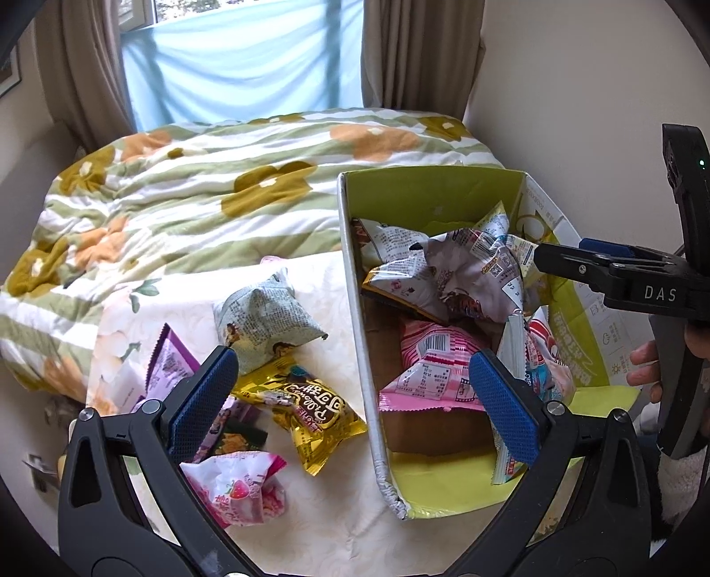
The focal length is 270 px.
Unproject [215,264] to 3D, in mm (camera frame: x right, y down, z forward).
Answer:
(-319, -16, 570)

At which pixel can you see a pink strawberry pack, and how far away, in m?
(240, 488), 0.150 m

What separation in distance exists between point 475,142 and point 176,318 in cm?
109.6

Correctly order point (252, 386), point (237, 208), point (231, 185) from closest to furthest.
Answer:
point (252, 386) → point (237, 208) → point (231, 185)

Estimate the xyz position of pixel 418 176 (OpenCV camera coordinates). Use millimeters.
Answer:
(71, -107, 290)

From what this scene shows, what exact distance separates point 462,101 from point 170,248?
55.77 inches

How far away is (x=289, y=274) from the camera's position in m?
0.359

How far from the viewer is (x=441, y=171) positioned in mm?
291

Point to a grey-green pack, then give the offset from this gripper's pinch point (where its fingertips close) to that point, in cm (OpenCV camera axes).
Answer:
[262, 320], offset (-8.9, 1.2, 11.9)

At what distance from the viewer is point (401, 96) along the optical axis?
114.4 cm

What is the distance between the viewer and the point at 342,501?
19.4cm

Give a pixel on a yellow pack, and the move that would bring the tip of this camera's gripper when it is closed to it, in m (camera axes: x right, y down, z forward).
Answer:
(311,413), offset (-0.036, 0.082, 0.071)

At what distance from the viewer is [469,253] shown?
226mm

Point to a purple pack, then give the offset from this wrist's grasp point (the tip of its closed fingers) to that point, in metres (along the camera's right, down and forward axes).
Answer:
(171,364), offset (-0.171, 0.052, 0.071)

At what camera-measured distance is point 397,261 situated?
26.3cm

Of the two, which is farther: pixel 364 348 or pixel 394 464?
pixel 394 464

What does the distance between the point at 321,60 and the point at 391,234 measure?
4.238 feet

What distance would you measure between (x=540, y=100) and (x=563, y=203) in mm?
396

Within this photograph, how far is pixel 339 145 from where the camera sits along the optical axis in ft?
2.673

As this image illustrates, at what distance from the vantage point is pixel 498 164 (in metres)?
0.836

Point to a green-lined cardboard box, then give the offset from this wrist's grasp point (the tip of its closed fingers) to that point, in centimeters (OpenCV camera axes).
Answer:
(351,284), offset (-0.3, -2.6, 6.5)

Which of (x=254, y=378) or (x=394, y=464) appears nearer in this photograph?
(x=394, y=464)
